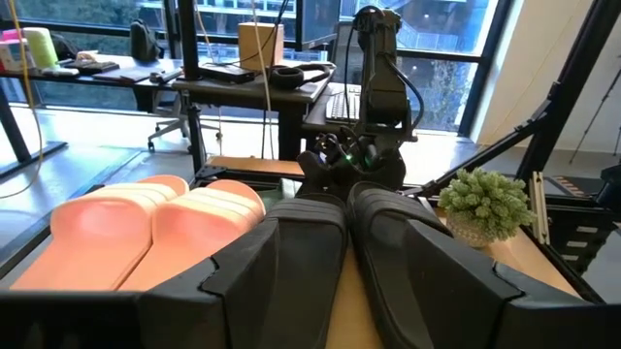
From the viewpoint of this photo, the spot at pixel (598, 209) is 28.1 in away.
In this image, the depth of the small green potted plant at pixel (482, 202) is roughly 21.7 in.
Between the spot at pixel (233, 186) and the spot at pixel (290, 94), the lens is nearest to the spot at pixel (233, 186).
The camera sees the spot at pixel (217, 77) at a depth of 41.2 in.
